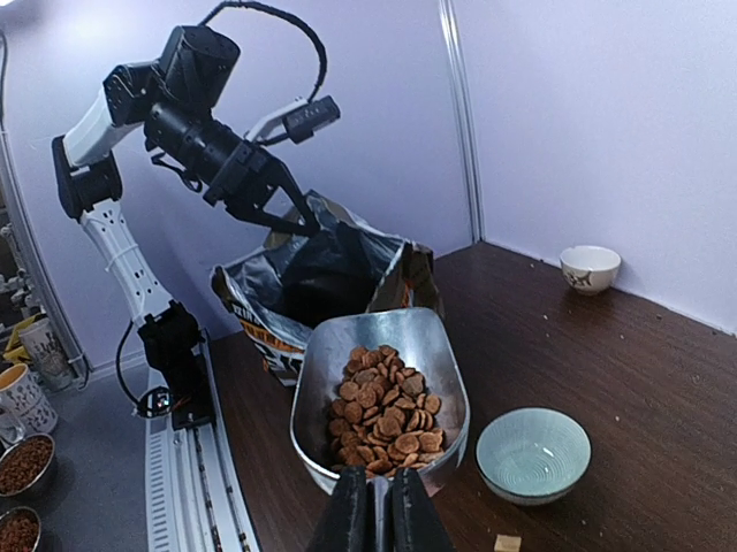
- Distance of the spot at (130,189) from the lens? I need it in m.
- 0.637 meters
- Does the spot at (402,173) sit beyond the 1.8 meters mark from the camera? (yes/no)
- no
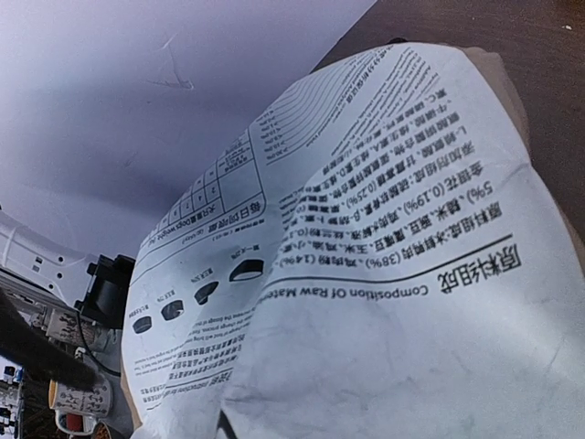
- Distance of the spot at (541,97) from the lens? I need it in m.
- 0.204 meters
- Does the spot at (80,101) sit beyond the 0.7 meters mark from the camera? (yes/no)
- no
